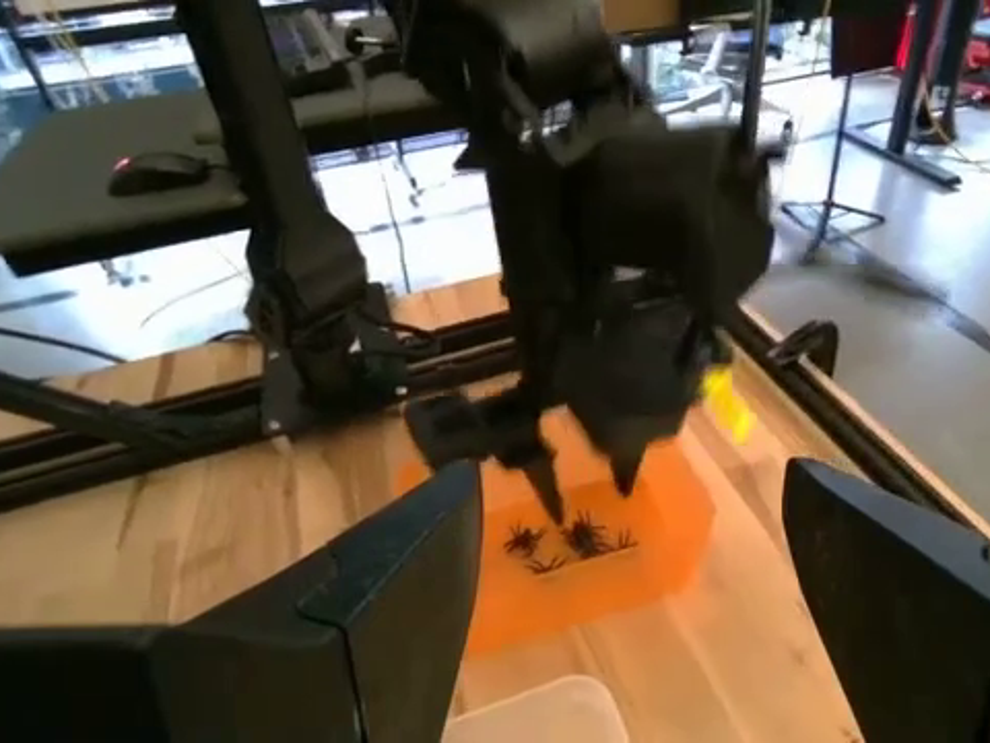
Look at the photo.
The small black spider decoration at x=522, y=539 appears at a camera distance of 47 centimeters.
From the end effector fingertips to the orange bin at x=551, y=589 it is 30 centimeters.
In the left-right direction, the small black spider decoration at x=522, y=539 is displaced from the claw by 5 centimeters left.
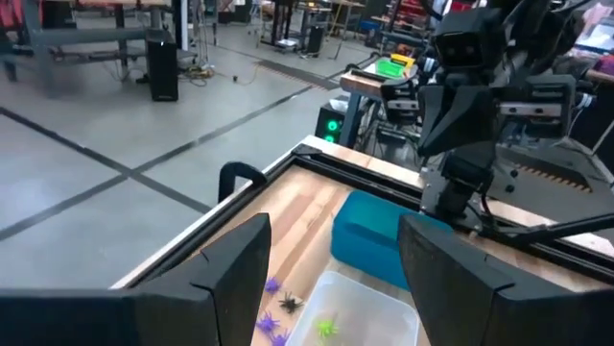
The black spider at x=291, y=306 appears at a camera distance of 42 centimeters.
From the end effector fingertips to the purple spider at x=267, y=323 it is 34 centimeters.
In the left-right direction, the black spider at x=291, y=306 is displaced from the claw by 4 centimeters left.
